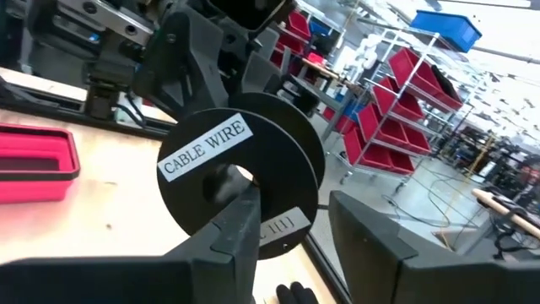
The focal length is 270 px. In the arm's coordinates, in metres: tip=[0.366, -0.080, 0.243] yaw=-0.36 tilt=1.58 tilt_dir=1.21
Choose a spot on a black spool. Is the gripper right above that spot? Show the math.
Black spool: at (240, 176)
Where the gripper would land: (297, 199)
Gap right in the image ≈ -0.023 m
Gap up in the image ≈ 0.017 m
Image right, in the arm's axes = (cos(yaw), sin(yaw)) = (cos(-0.36), sin(-0.36)) = (0.936, -0.352)
Image up, in the arm's axes = (-sin(yaw), cos(yaw)) = (0.352, 0.936)
Move = gap right * image right + gap up * image up = -0.023 * (0.936, -0.352) + 0.017 * (0.352, 0.936) = (-0.016, 0.024) m
Goal = tip + move = (0.366, -0.080) + (-0.016, 0.024) = (0.350, -0.056) m
Distance to move = sqrt((-0.016)^2 + 0.024^2) = 0.029 m
Lined up (within 0.02 m)? 0.029 >= 0.02, so no
